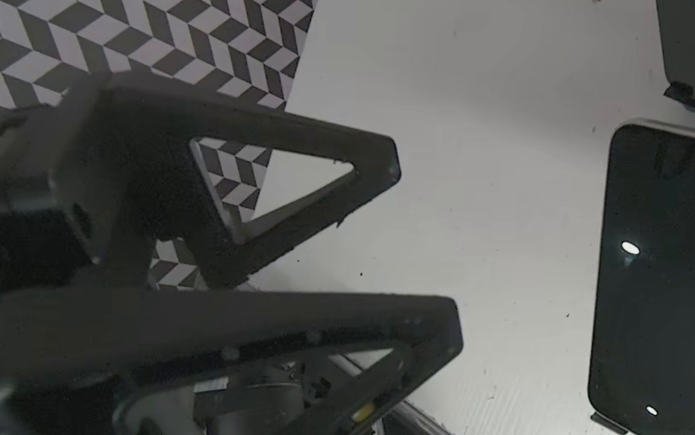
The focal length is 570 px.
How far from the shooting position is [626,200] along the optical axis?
21.7cm

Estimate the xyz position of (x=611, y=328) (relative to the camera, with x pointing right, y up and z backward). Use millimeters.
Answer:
(124, -48, -242)

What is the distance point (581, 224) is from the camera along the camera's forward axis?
0.366 metres

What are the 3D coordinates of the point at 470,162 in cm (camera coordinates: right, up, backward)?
(10.0, 4.0, -44.9)

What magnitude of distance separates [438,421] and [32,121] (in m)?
0.341

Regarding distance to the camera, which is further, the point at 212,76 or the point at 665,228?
the point at 212,76

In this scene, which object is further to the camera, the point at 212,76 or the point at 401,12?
the point at 212,76

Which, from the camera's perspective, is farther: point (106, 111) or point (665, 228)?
point (665, 228)

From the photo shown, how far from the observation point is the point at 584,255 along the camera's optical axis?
360mm

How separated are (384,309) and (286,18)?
0.615 metres

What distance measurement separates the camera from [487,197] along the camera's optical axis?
430 millimetres

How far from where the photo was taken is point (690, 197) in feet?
0.638

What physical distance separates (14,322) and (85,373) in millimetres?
17

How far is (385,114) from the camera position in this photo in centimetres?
53.0

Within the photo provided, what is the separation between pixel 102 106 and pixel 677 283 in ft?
0.665

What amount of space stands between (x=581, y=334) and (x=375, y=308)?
0.283 meters

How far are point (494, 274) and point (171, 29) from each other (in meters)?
0.392

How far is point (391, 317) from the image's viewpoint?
118 millimetres

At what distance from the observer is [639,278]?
222 millimetres

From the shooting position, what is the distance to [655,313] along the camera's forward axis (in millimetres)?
221

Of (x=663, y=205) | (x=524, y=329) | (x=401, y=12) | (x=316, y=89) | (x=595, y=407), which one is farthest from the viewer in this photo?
(x=316, y=89)

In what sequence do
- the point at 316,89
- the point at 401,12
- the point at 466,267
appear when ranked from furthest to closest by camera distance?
the point at 316,89
the point at 401,12
the point at 466,267

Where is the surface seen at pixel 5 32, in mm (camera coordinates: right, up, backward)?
(-252, 128, -566)
